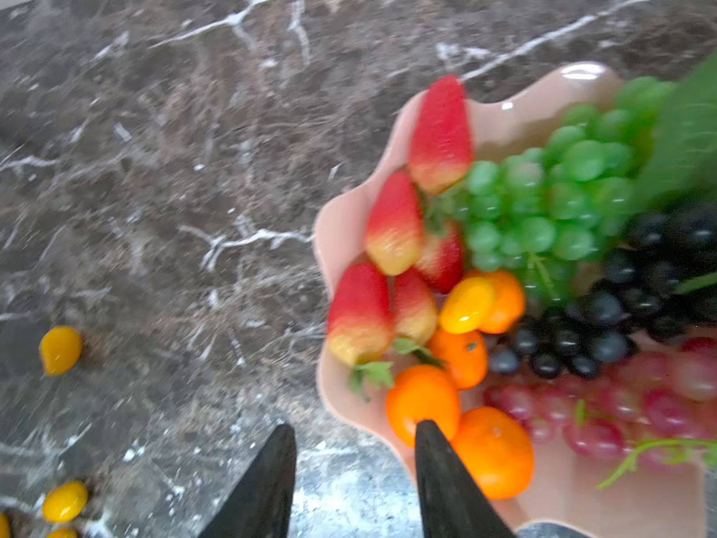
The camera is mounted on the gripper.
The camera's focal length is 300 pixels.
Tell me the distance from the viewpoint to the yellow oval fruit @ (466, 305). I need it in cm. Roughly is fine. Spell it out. eighteen centimetres
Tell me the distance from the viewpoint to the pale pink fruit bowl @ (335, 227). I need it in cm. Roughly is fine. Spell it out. nineteen centimetres
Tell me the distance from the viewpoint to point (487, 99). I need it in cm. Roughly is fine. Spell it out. twenty-five centimetres
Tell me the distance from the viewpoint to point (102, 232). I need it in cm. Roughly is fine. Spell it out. thirty centimetres
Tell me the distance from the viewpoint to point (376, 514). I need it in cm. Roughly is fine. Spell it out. twenty-three centimetres
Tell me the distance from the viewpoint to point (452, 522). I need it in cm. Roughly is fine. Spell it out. six centimetres
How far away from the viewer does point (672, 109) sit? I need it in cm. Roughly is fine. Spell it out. thirteen centimetres
